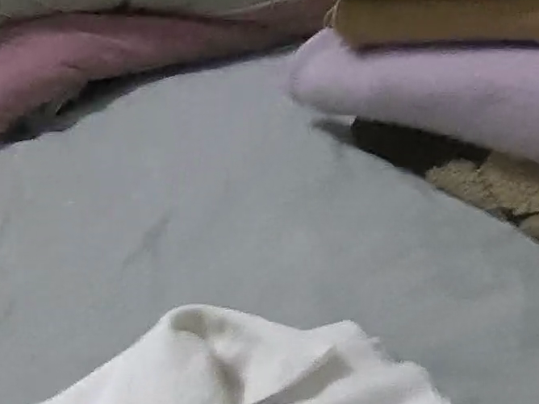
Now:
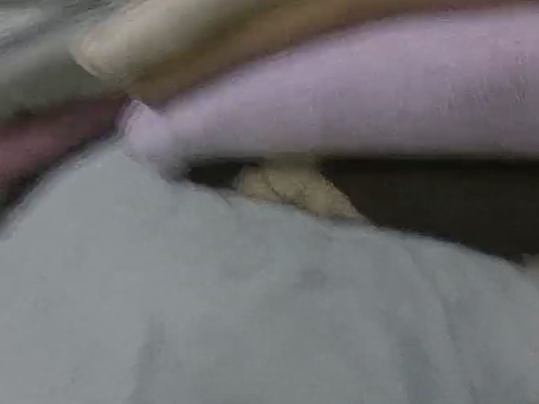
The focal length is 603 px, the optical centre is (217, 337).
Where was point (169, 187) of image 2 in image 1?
[324, 142]
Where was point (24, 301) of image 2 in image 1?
[112, 227]
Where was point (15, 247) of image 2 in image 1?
[90, 155]
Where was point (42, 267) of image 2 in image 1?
[137, 189]
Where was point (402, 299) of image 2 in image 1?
out of view
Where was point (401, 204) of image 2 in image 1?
out of view
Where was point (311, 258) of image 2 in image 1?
out of view
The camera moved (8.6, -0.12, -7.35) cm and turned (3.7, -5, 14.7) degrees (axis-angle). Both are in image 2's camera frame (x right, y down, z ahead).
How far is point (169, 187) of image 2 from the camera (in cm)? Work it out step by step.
Same point in image 1: (324, 142)
Lens distortion: too large to triangulate
Depth by eye ≈ 37.1 cm
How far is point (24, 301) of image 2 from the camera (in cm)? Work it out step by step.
Same point in image 1: (112, 227)
Lens distortion: too large to triangulate
Depth by eye ≈ 36.5 cm
